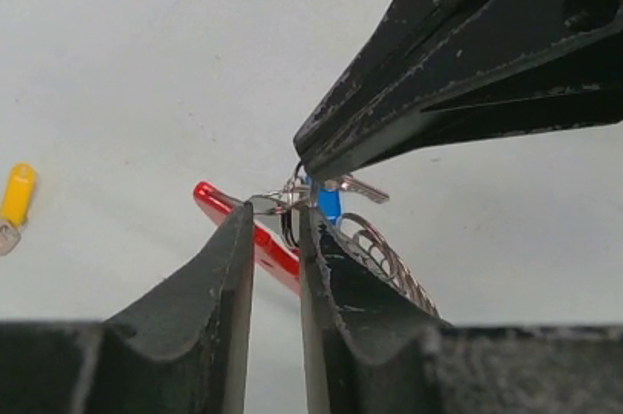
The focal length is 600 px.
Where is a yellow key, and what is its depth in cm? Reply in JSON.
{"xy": [16, 204], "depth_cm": 43.3}
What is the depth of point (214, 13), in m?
0.51
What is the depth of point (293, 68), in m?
0.46
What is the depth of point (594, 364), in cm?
3.4
